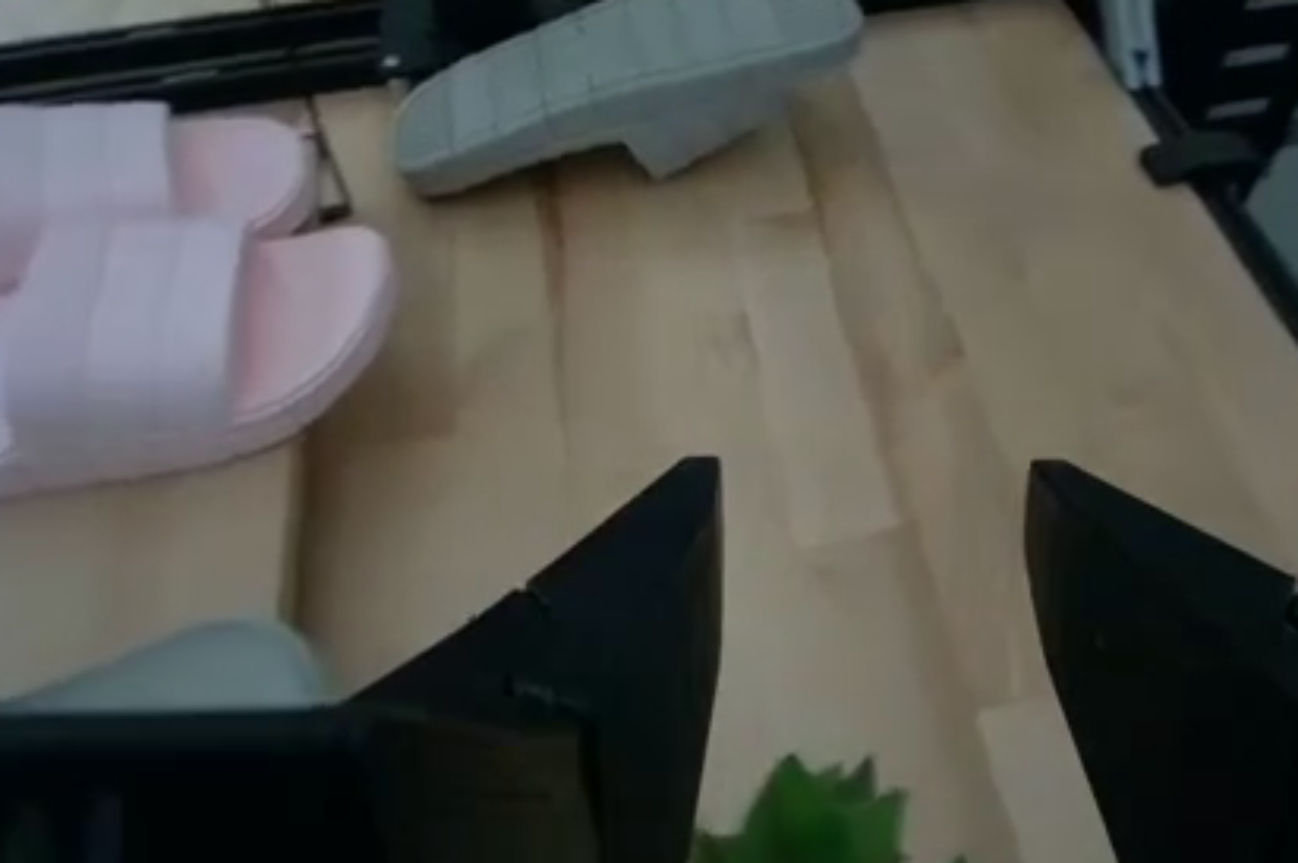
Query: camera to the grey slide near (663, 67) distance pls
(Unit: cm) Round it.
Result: 51 cm
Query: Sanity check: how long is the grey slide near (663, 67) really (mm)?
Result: 249 mm
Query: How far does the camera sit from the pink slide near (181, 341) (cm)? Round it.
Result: 37 cm
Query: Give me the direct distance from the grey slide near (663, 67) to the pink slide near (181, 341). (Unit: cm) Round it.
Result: 25 cm
